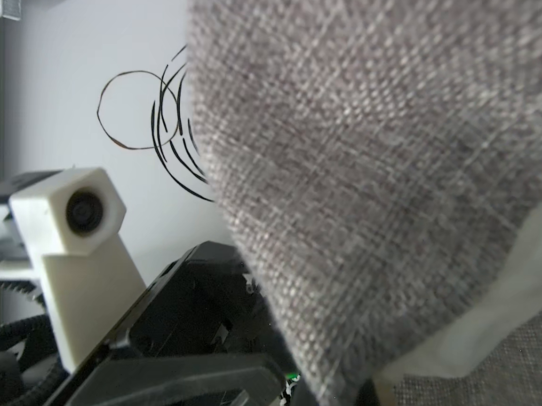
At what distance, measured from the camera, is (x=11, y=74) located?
500mm

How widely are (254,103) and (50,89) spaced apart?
0.56m

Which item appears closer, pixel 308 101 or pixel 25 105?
pixel 308 101

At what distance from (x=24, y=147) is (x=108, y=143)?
0.10 meters

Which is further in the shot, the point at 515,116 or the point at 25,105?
the point at 25,105

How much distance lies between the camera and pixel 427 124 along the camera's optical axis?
50 mm

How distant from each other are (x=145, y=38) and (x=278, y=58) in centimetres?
54.6

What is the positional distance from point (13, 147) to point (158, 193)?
0.20 meters

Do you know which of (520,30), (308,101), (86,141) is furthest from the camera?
(86,141)

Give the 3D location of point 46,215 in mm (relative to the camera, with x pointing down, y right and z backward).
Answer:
(4, -83, -141)

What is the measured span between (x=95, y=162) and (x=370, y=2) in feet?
1.95

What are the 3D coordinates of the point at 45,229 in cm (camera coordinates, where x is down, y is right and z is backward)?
(0.8, -8.3, -14.1)

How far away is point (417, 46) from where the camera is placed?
0.04 meters

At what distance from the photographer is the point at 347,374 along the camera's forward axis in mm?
68

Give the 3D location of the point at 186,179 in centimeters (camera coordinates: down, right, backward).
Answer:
(-4.3, -14.6, -62.2)

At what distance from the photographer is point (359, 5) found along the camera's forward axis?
0.152ft

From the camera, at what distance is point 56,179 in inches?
6.28

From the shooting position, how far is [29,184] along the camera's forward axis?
0.527ft

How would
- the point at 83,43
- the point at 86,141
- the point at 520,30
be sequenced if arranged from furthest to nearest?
the point at 86,141 > the point at 83,43 > the point at 520,30

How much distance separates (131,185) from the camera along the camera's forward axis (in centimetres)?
59.5

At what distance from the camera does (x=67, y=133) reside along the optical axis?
54.2 cm

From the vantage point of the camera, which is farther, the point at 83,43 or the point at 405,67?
the point at 83,43

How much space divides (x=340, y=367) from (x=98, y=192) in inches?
5.27
